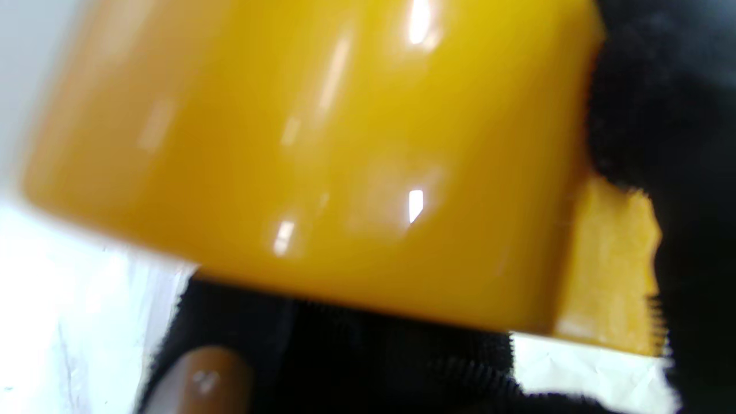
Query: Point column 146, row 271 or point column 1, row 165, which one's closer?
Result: That would be point column 1, row 165.
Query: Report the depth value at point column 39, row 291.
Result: Point column 39, row 291 sits about 16 centimeters away.
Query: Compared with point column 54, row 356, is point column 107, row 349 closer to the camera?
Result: no
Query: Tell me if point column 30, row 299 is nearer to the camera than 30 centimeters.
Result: yes
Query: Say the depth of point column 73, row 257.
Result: I'd estimate 17 centimeters.
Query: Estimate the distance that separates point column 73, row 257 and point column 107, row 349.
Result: It comes to 15 centimeters.
